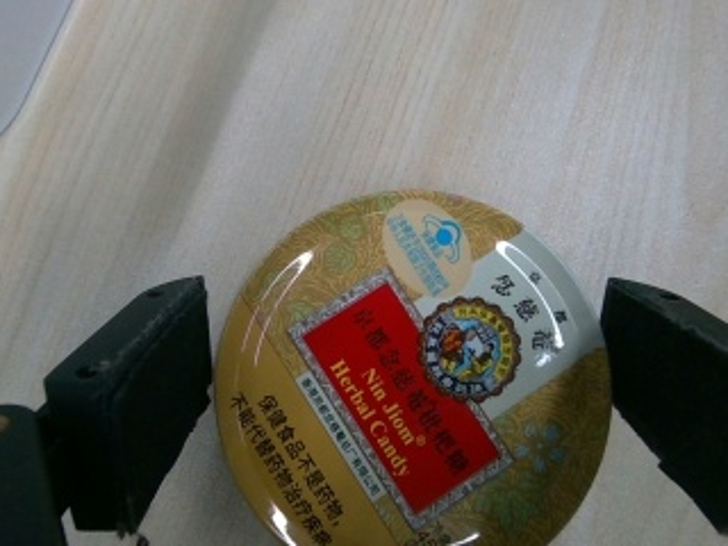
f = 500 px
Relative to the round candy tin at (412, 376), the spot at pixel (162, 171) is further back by 1.1 inches.
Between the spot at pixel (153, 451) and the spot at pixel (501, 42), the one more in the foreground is the spot at pixel (153, 451).
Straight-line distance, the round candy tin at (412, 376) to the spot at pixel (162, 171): 2.9 inches.
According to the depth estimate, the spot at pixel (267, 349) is 3.4 inches from the camera.
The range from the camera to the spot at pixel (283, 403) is 3.4 inches.
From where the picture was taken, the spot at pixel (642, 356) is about 3.2 inches away.
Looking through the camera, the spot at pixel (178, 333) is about 3.1 inches away.
